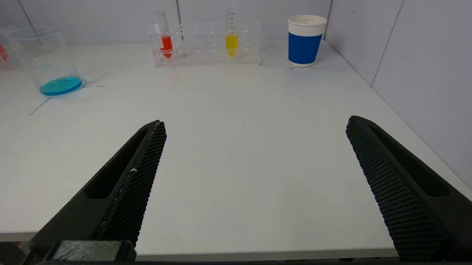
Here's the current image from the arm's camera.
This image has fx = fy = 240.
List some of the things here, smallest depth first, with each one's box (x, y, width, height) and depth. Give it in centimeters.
- clear plastic cup: [6, 26, 78, 70], 38.8 cm
- blue white paper cup: [288, 15, 39, 52], 46.7 cm
- test tube: [153, 8, 20, 51], 49.7 cm
- test tube: [225, 0, 13, 58], 51.4 cm
- clear test tube rack: [149, 0, 113, 67], 60.2 cm

